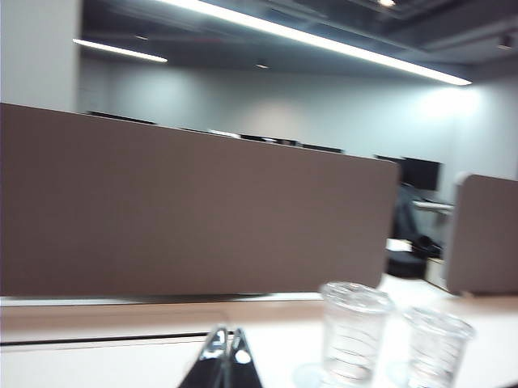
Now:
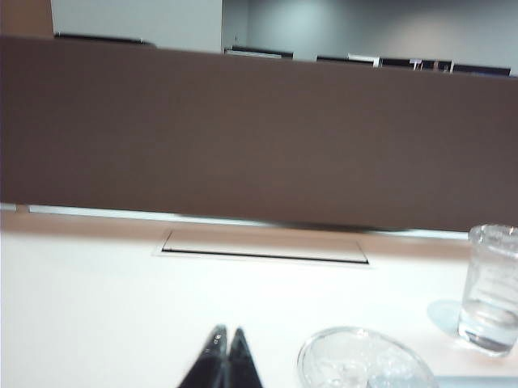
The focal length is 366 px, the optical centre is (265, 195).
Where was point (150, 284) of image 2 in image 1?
out of view
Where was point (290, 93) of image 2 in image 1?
[147, 157]
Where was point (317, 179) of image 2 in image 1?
[178, 247]
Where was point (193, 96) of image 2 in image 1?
[29, 156]
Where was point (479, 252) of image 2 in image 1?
[331, 309]
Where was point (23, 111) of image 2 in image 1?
out of view
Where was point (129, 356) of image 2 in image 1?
out of view
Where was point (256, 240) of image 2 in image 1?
[105, 321]
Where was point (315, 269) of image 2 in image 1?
[175, 348]
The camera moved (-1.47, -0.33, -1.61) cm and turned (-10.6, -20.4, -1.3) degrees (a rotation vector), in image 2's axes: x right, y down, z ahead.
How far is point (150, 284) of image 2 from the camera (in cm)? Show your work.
In image 1: out of view, so can't triangulate
Estimated depth ≈ 55.5 cm
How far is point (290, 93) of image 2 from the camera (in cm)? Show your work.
In image 1: (147, 157)
Lens distortion: small
Without the rotation = (147, 157) rotated by (10.6, 20.4, 1.3) degrees = (281, 88)
Disparity in x = 281 − 290 = -9 px, too small to triangulate
Estimated depth ≈ 68.1 cm
